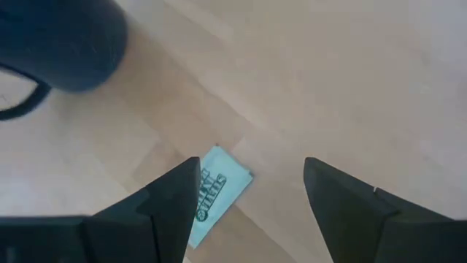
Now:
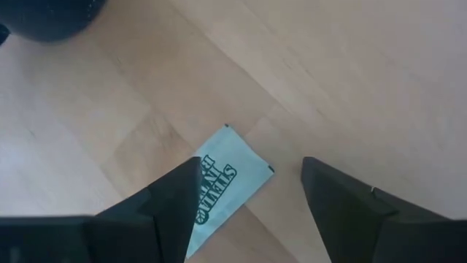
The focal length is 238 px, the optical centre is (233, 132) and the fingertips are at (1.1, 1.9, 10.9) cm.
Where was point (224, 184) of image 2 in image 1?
[217, 189]
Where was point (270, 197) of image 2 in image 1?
[252, 196]
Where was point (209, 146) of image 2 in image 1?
[205, 161]
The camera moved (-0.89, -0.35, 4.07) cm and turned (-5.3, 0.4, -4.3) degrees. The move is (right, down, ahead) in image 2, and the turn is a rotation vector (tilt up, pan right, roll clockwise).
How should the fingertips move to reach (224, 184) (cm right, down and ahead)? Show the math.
Match in image 1: (217, 189)
Lens distortion: small
Without the rotation = (217, 189) rotated by (5.3, -0.4, 4.3) degrees = (212, 165)
Disparity in y = 165 - 184 = -19 px
Pixels from centre = 165 - 132 = 33 px
Depth = (focal length × move down - pixels from centre × move ahead) / disparity = (238 × (-0.35) - 33 × 4.07) / (-19) = (-83.3 - 134.31) / (-19) = -217.61 / (-19) = 11.5 cm
Right of the camera = (x - centre x) × depth / focal length = (224 - 233) × 11.5 / 238 = -0.4 cm
Down from the camera = (y - centre y) × depth / focal length = (184 - 132) × 11.5 / 238 = 2.5 cm
From the fingertips = (right, down, depth) - fingertips = (-0.4, 2.5, 11.5) - (1.1, 1.9, 10.9) = (-1.5, 0.6, 0.6) cm
Between the fingers? yes
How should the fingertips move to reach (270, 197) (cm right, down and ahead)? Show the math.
Match in image 1: (252, 196)
Lens distortion: small
Without the rotation = (252, 196) rotated by (5.3, -0.4, 4.3) degrees = (246, 174)
Disparity in x = 246 - 270 = -24 px
Pixels from centre = 246 - 233 = 13 px
Depth = (focal length × move right - pixels from centre × move ahead) / disparity = (238 × (-0.89) - 13 × 4.07) / (-24) = (-211.82 - 52.91) / (-24) = -264.73 / (-24) = 11.0 cm
Right of the camera = (x - centre x) × depth / focal length = (270 - 233) × 11.0 / 238 = 1.7 cm
Down from the camera = (y - centre y) × depth / focal length = (197 - 132) × 11.0 / 238 = 3.0 cm
From the fingertips = (right, down, depth) - fingertips = (1.7, 3.0, 11.0) - (1.1, 1.9, 10.9) = (0.6, 1.1, 0.1) cm
Between the fingers? maybe
